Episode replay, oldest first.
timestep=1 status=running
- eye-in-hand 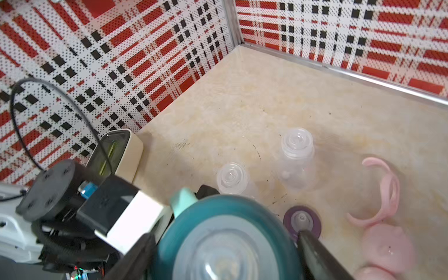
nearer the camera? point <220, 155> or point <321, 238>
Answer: point <321, 238>
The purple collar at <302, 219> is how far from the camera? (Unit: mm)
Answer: 378 millimetres
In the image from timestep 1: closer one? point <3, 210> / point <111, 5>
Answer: point <3, 210>
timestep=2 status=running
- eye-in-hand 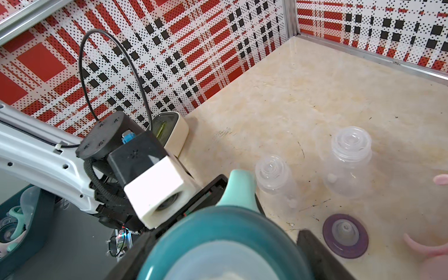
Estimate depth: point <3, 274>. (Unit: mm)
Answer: 552 millimetres
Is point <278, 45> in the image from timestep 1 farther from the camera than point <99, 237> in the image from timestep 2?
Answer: yes
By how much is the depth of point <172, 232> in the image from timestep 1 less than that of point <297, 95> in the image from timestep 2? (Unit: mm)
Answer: 503 millimetres
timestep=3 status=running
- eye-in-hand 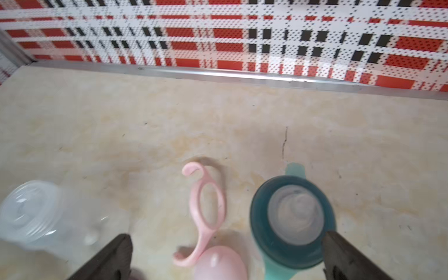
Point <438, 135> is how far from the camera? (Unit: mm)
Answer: 358 millimetres
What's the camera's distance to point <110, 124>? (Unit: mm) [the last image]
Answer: 425 millimetres
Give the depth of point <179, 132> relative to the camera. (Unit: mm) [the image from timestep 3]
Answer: 399 millimetres
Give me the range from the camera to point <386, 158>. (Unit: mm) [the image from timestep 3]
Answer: 340 millimetres
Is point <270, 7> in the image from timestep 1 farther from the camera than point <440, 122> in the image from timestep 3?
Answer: yes
